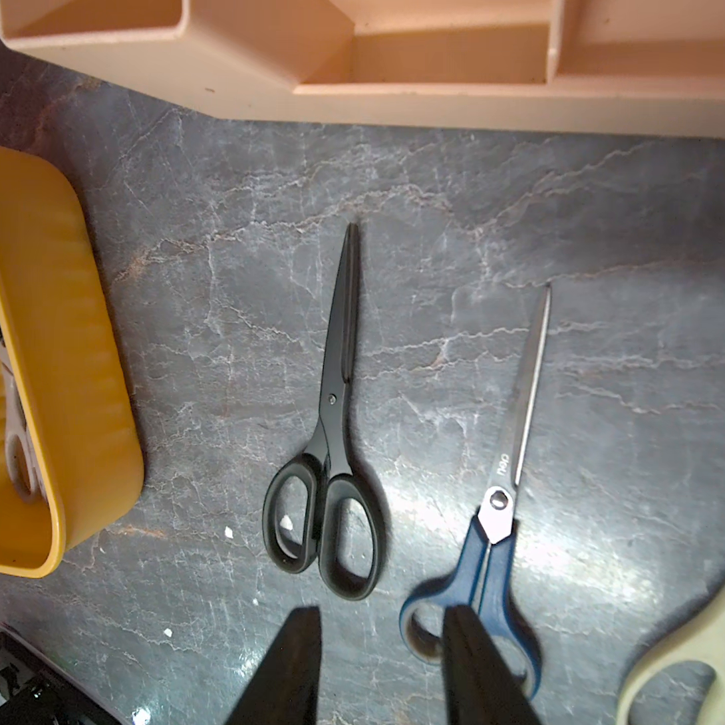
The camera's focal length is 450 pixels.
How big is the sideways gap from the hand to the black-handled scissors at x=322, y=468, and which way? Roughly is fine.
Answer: 1 inch left
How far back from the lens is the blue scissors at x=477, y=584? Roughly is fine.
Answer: 8 inches
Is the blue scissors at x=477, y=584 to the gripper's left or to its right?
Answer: Right
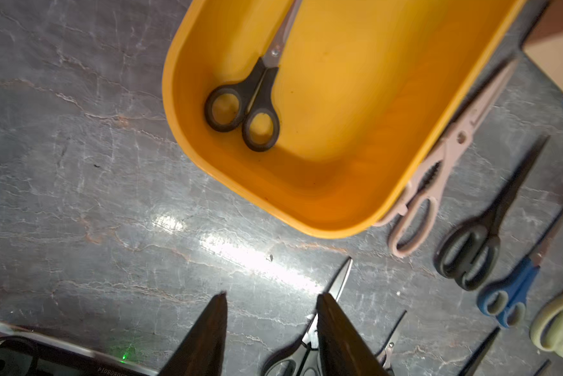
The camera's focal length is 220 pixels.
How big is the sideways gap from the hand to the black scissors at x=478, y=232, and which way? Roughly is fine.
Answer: 9 inches right
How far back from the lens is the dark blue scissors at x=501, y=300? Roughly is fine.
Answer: 10 inches
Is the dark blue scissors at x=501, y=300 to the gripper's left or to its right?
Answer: Right
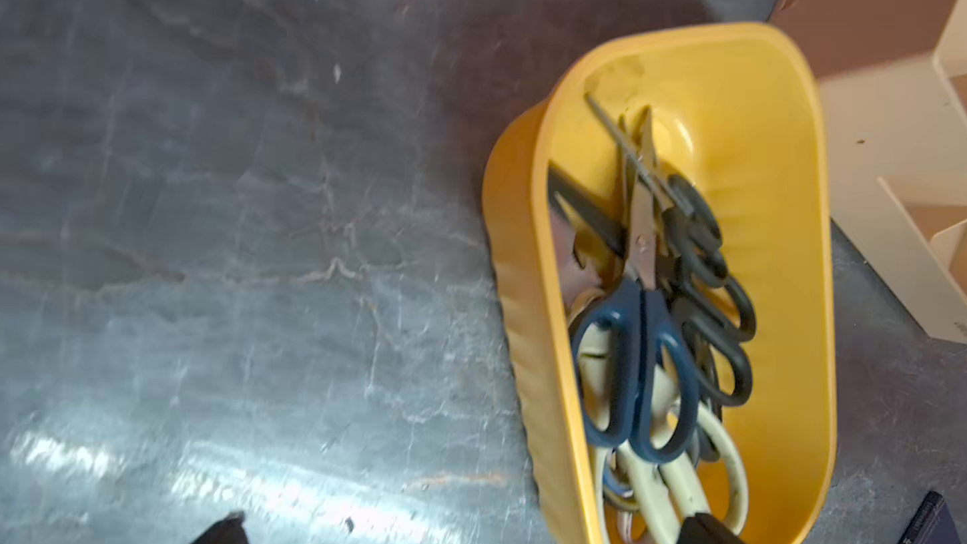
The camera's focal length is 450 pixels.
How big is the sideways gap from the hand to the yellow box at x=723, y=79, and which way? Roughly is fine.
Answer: 5 inches right
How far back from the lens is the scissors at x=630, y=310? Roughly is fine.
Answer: 8 inches
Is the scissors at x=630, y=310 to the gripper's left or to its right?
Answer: Right
